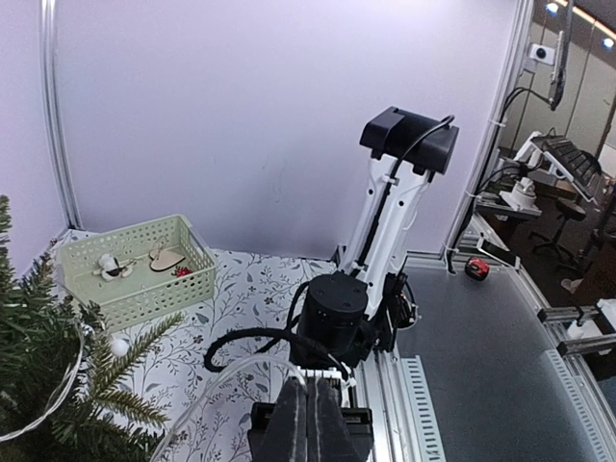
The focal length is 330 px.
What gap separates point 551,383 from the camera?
48.7cm

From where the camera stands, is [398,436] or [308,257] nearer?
[398,436]

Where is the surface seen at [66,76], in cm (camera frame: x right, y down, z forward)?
(-55.7, -35.0, 57.2)

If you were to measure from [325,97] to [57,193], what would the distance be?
28.32 inches

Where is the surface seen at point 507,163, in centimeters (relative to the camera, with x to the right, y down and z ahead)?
(47.5, -14.8, 66.1)

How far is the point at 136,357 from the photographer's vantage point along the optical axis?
0.752ft

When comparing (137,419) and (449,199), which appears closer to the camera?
(137,419)

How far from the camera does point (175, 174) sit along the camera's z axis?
0.714 m

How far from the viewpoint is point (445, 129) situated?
1.108 ft

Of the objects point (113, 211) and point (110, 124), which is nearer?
point (110, 124)

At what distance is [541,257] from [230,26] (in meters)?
3.058

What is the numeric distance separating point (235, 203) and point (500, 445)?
73.3 centimetres

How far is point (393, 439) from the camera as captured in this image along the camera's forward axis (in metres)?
0.405

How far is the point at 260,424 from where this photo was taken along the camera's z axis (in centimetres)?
23.1

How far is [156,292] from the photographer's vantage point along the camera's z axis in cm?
51.8

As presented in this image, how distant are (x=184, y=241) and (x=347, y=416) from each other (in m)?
0.565

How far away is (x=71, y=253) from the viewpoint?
22.07 inches

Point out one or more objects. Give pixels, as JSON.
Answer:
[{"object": "basket", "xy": [145, 283]}]
